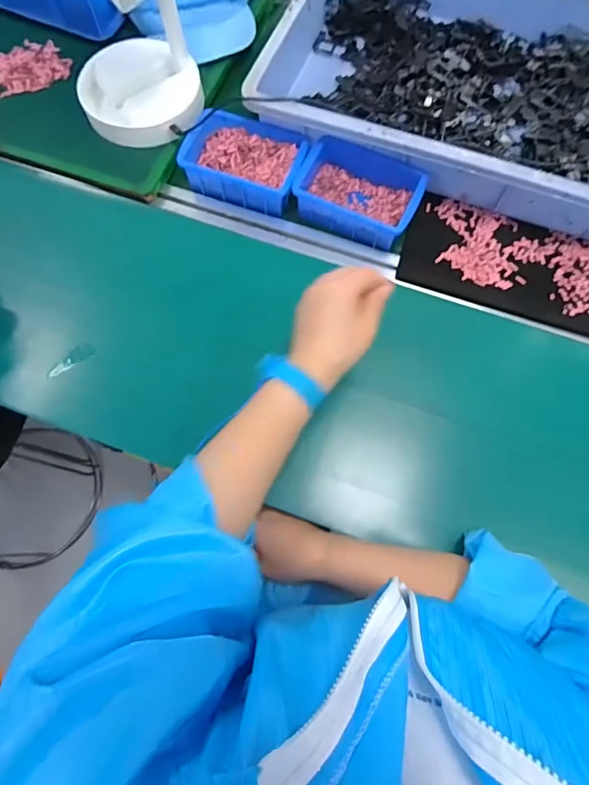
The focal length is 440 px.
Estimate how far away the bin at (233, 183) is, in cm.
58.5
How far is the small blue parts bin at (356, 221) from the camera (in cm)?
55.7
